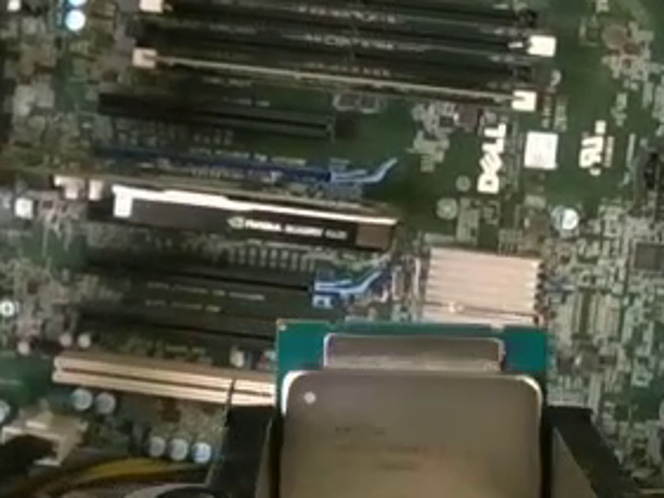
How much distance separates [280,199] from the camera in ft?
0.946

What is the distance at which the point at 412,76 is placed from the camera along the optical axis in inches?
13.70

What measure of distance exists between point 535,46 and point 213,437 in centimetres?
19.2

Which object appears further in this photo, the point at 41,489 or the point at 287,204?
the point at 41,489

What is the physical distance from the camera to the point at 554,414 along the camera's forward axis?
0.161 m

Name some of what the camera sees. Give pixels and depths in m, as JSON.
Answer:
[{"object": "cpu", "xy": [407, 482], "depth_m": 0.160}]

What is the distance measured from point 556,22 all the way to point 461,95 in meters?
0.045

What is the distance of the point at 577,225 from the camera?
0.352 m

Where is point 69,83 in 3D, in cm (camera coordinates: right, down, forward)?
(-10.1, -6.4, 35.6)

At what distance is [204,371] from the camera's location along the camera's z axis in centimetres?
35.9

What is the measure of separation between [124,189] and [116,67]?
82 millimetres

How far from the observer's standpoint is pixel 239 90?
0.353 meters

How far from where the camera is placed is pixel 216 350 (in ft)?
1.196

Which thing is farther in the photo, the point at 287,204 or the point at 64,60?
the point at 64,60

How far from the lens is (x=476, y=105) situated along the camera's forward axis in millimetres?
349

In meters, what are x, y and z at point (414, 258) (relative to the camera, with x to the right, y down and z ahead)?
(0.031, 0.003, 0.356)

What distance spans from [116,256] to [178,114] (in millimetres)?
61
